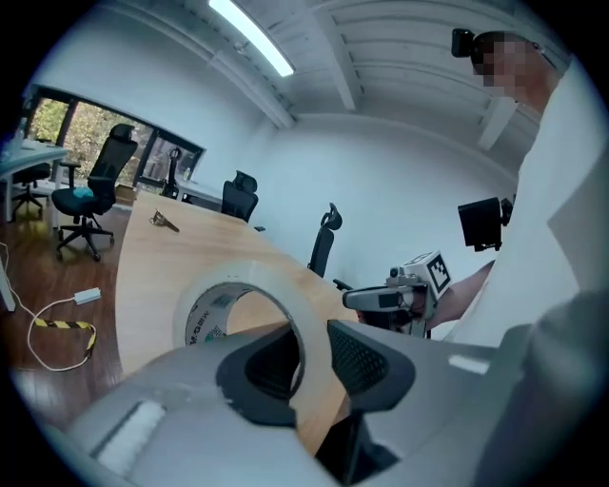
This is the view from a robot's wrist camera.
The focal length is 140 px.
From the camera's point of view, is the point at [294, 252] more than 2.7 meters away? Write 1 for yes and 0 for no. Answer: 0
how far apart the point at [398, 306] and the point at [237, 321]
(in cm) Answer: 29.3 centimeters or so.
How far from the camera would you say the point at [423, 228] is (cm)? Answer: It's roughly 114.9 centimeters from the lens.
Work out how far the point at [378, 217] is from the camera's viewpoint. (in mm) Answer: 1362 millimeters or so.
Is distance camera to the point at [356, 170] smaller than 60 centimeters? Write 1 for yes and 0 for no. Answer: 0
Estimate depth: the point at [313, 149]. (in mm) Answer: Looks like 1798 millimeters.
